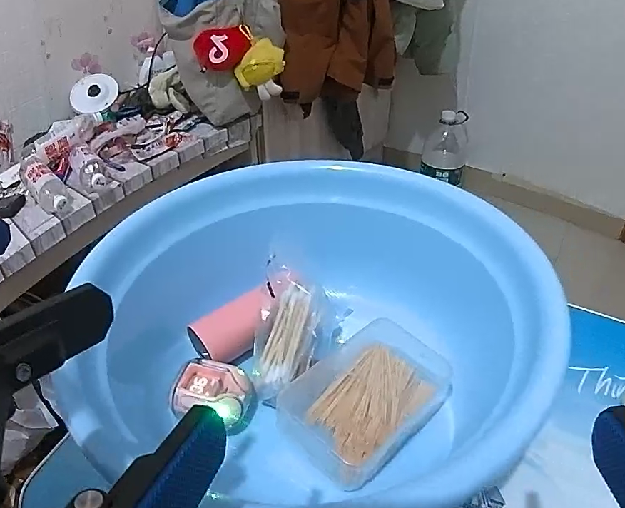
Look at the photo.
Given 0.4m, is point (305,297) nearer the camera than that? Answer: yes
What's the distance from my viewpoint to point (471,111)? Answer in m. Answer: The estimated depth of point (471,111) from the camera is 1.467m.
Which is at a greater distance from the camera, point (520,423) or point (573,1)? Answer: Between point (520,423) and point (573,1), the greater distance from the camera belongs to point (573,1).
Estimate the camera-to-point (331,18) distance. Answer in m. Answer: The estimated depth of point (331,18) from the camera is 0.915m.
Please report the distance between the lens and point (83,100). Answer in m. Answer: The camera is separated from point (83,100) by 1.012m.
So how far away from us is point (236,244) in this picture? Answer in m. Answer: From the viewpoint of this photo, point (236,244) is 0.310m away.
